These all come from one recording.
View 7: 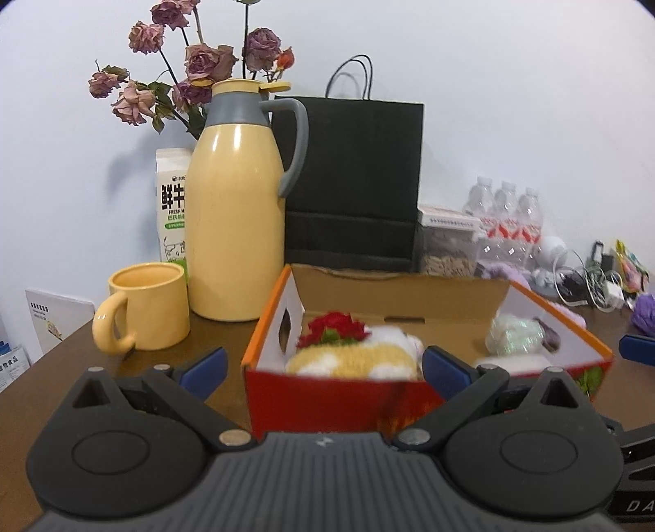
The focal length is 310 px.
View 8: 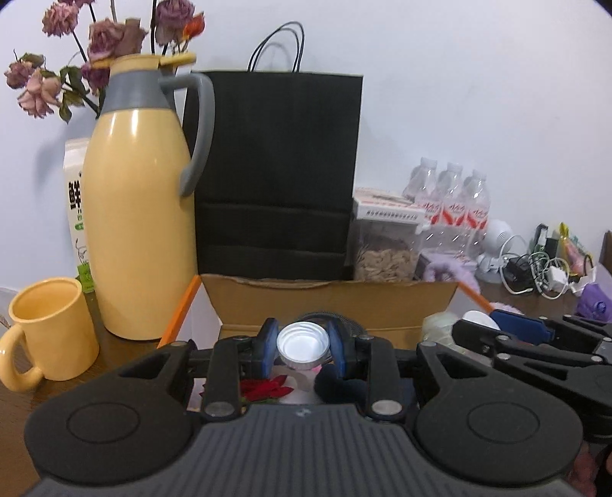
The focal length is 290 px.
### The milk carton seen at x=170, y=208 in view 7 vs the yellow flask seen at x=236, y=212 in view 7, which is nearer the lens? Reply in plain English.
Looks like the yellow flask.

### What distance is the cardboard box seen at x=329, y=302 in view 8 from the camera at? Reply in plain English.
Looks like 32.2 cm.

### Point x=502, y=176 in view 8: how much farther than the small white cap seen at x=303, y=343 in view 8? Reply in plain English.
Just about 38.3 cm.

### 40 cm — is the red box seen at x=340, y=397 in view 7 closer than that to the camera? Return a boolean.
true

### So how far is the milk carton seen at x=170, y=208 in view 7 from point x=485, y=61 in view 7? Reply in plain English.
Roughly 69.2 cm in a straight line.

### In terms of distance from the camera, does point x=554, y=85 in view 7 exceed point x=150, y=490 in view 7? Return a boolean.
true

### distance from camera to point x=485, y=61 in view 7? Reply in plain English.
I'd estimate 47.6 cm.

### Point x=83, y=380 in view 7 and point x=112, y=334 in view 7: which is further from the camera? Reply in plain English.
Looks like point x=112, y=334 in view 7.

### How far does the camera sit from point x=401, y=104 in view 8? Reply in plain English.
Around 45.6 cm.

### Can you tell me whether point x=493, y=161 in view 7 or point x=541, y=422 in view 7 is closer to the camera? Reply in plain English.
Closer: point x=541, y=422 in view 7

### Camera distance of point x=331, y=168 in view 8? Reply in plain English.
38.0 cm, roughly.

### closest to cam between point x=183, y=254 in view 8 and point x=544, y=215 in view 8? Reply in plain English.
The closer one is point x=183, y=254 in view 8.

